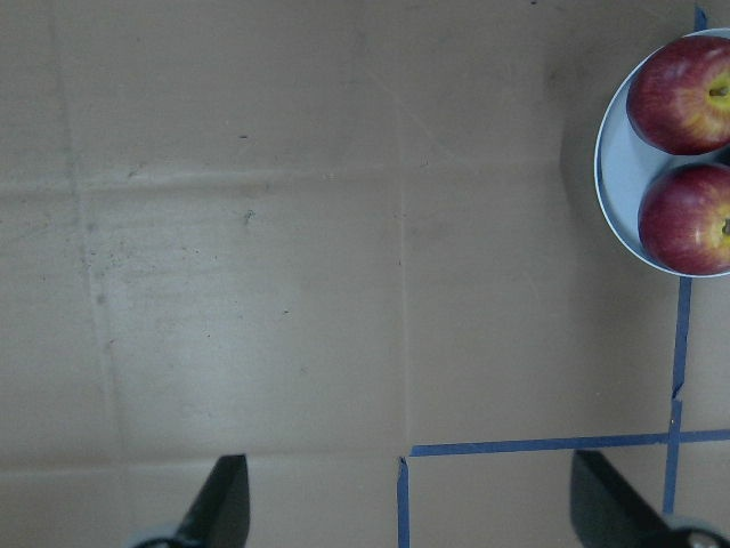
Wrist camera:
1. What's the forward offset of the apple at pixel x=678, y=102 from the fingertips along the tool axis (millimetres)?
Approximately 194 mm
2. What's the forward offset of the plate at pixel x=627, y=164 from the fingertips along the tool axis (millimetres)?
Approximately 259 mm
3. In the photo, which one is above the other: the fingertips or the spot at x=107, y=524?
The fingertips
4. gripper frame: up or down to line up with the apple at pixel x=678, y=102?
Up
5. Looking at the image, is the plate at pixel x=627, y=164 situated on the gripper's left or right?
Right
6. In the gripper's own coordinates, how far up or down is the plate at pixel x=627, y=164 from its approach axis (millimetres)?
Up: 117 mm
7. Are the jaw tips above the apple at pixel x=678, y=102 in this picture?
No
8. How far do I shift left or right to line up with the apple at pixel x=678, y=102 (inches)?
Right: 7.3 in
